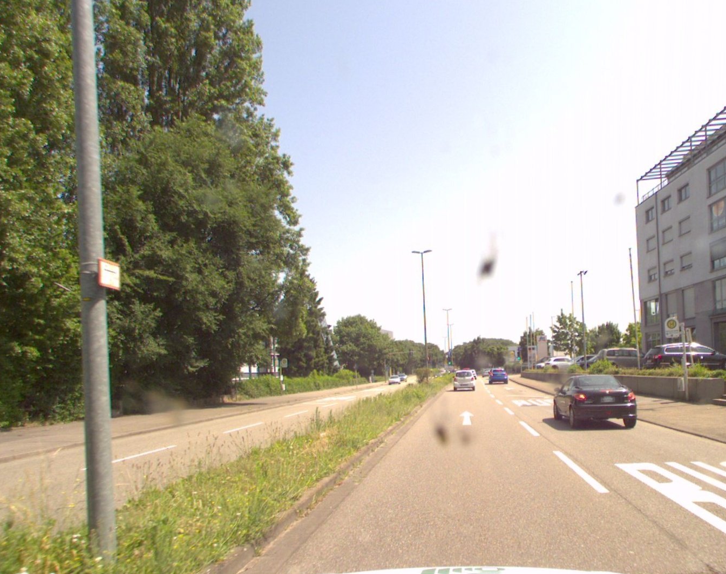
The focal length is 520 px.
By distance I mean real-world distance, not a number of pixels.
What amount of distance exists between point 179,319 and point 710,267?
122 feet

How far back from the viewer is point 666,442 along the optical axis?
30.5 feet

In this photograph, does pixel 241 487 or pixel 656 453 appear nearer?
pixel 241 487

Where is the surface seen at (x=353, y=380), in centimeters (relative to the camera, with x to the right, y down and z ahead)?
(-96, 1360, 7676)

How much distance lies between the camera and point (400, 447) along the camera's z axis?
1023cm

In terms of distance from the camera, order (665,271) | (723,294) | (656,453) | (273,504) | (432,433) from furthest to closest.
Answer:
(665,271) > (723,294) > (432,433) > (656,453) > (273,504)

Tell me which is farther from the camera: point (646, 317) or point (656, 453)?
point (646, 317)

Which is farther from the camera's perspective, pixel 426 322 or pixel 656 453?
pixel 426 322

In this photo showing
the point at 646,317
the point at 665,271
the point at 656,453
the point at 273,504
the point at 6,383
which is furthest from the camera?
the point at 646,317

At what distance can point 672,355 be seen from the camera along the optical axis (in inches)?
905

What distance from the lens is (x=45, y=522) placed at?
14.1 feet

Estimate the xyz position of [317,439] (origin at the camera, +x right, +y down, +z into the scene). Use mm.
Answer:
(-826, 2935, 10139)

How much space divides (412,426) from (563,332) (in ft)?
210

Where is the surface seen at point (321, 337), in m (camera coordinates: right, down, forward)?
(-5.60, 7.69, 81.21)

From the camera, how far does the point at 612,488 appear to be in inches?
228

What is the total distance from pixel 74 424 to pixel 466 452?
18.1 metres

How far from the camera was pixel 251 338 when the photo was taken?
33596 millimetres

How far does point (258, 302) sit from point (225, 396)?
23.3 feet

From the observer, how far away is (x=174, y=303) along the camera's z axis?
2685 centimetres

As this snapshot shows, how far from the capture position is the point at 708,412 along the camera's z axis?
1326 centimetres

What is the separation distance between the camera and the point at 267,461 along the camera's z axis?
6.62 meters

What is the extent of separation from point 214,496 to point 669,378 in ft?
64.4

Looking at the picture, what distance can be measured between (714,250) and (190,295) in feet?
121
